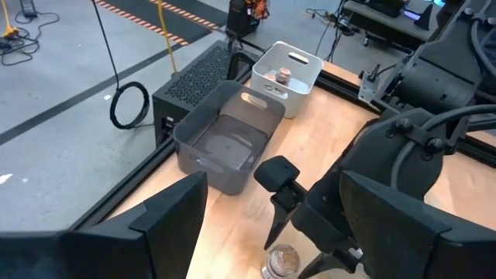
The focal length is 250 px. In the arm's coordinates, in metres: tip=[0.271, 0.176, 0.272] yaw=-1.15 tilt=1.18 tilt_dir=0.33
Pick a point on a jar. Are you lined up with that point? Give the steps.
Jar: at (283, 262)
Spot straight below the gripper: below the picture
Offset right in the picture ≈ 0.082 m
Offset up in the picture ≈ 0.062 m
Picture right, in the arm's axes = (cos(yaw), sin(yaw)) = (cos(-1.15), sin(-1.15)) = (0.408, -0.913)
Picture up, in the arm's axes = (-sin(yaw), cos(yaw)) = (0.913, 0.408)
Move = offset right × picture right + offset up × picture up = 0.082 × (0.408, -0.913) + 0.062 × (0.913, 0.408) = (0.090, -0.050) m
Goal = tip + move = (0.271, 0.176) + (0.090, -0.050) = (0.361, 0.126) m
Length of the move = √(0.090² + (-0.050)²) = 0.103 m
Lined up (within 0.02 m)? 0.103 ≥ 0.02, so no
